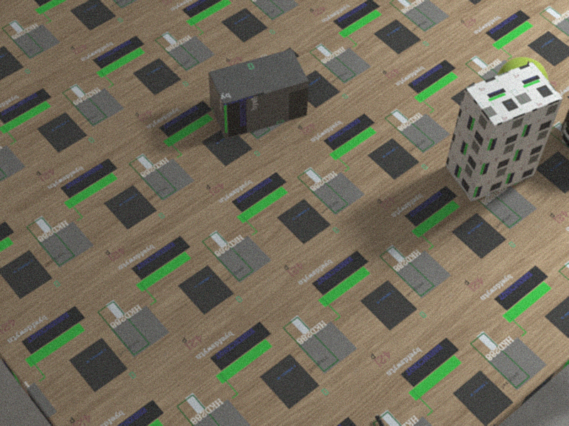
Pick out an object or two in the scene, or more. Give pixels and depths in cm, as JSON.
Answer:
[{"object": "box", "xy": [258, 93], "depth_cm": 136.4}]

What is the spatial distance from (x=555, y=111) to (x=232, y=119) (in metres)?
0.42

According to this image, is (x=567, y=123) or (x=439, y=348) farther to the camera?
(x=567, y=123)

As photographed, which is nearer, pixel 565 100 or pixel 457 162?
pixel 457 162

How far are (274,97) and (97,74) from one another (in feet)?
0.90

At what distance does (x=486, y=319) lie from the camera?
126.6 cm

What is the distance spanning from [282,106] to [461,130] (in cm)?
24.7

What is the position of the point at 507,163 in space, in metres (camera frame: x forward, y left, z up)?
(1.324, -0.285, 0.063)

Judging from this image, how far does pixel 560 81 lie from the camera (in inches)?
58.46

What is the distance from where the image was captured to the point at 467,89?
1.26 meters

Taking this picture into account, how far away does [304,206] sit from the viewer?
1354 millimetres

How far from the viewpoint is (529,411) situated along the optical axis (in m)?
2.18

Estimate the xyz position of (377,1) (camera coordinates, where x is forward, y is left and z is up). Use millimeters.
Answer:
(1567, -141, 322)

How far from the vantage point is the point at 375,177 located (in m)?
1.38

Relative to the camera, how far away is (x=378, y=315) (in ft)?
4.15

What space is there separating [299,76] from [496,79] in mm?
265

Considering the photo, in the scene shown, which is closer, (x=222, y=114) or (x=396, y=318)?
(x=396, y=318)

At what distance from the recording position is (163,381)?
3.972ft
